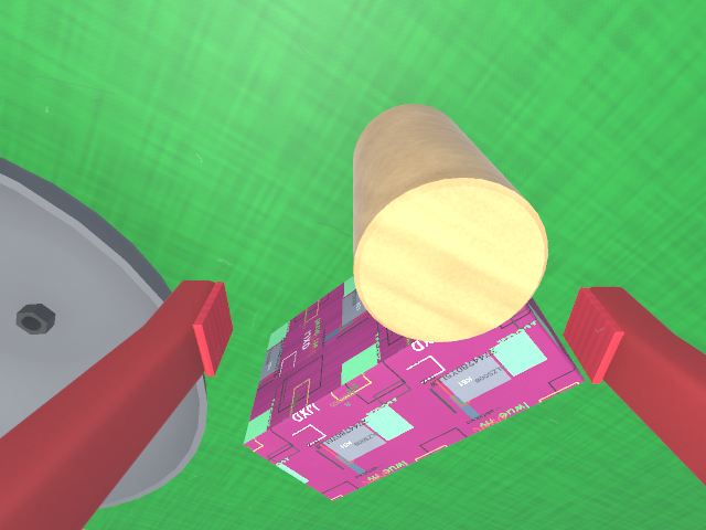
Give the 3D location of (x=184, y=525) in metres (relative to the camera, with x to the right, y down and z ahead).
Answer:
(-0.126, 0.194, 0.304)

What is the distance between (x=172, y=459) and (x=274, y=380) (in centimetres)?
6.7

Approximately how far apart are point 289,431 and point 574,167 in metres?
0.148

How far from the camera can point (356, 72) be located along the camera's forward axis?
0.142 m

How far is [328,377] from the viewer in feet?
0.473

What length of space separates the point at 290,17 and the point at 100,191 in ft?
0.334

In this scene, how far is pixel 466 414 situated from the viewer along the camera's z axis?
0.142 meters

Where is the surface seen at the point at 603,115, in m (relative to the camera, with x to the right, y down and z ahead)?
(0.093, -0.055, 0.150)

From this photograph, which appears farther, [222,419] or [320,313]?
[222,419]

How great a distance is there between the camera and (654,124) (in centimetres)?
15.2

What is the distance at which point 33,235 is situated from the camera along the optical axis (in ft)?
0.562

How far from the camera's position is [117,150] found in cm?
15.7

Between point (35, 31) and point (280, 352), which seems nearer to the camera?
point (35, 31)

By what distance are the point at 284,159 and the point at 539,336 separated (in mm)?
110

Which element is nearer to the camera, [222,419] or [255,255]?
[255,255]

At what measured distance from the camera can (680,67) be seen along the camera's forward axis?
14.2cm

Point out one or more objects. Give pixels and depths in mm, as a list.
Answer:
- box (391, 390): 136 mm
- nut (32, 322): 192 mm
- cylinder (439, 230): 86 mm

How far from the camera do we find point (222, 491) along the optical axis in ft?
0.921
